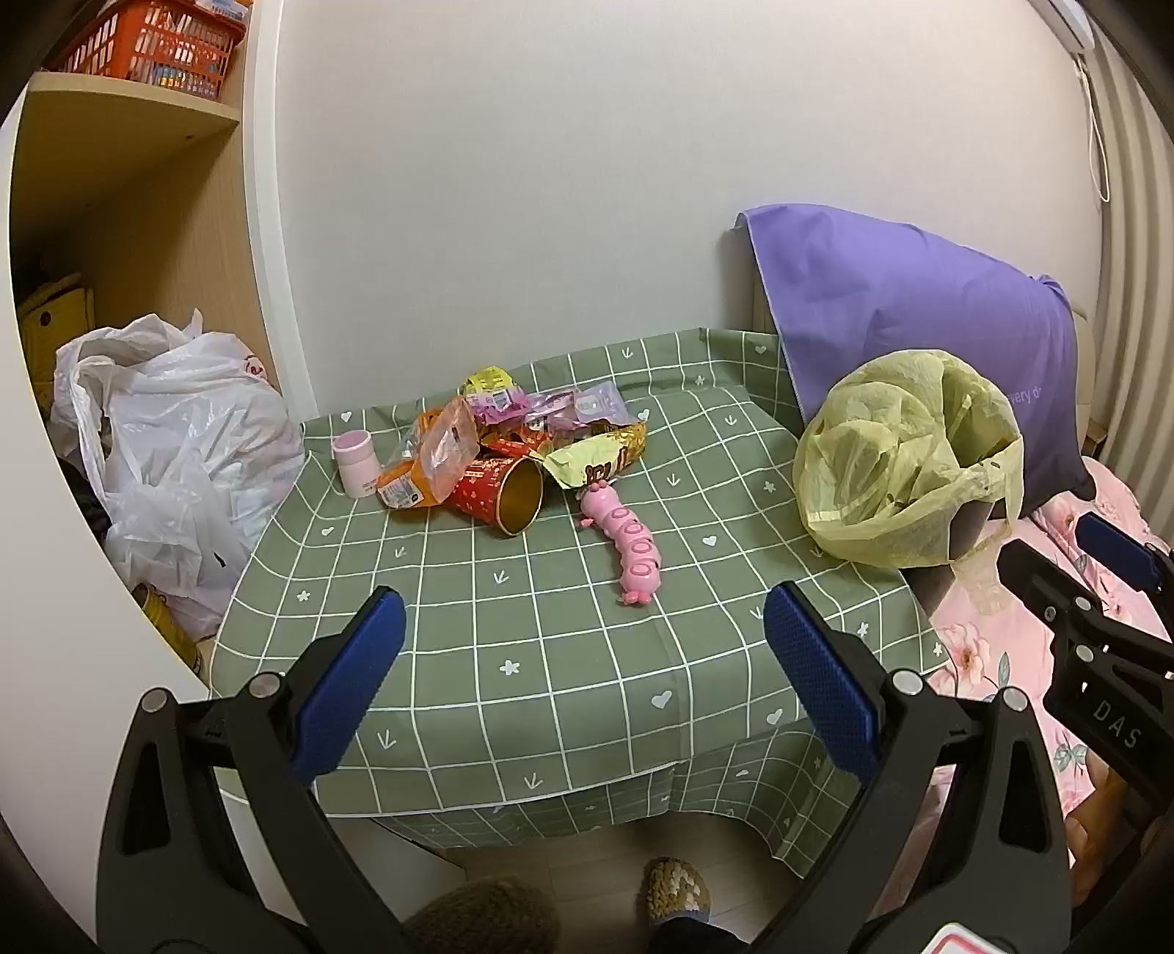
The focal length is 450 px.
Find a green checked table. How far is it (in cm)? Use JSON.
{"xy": [513, 646], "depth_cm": 31.1}
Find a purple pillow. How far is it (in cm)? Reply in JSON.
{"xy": [916, 330], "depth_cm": 47.6}
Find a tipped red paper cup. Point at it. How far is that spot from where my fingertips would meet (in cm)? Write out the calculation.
Where the fingertips would meet: pixel (580, 592), depth ≈ 13.1 cm
Tipped red paper cup: pixel (507, 494), depth ≈ 41.2 cm
Ahead = object depth - fingertip depth = 41.2 - 13.1 = 28.1 cm
Right of the fingertips ≈ -6.8 cm
Down from the fingertips ≈ -1.7 cm
Total distance = √(ahead² + right² + down²) = √(28.1² + (-6.8)² + (-1.7)²) = 29.0 cm
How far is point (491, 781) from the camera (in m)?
0.262
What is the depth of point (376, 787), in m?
0.241
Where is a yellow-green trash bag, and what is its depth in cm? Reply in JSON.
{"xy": [902, 461], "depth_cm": 30.4}
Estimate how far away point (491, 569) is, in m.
0.383
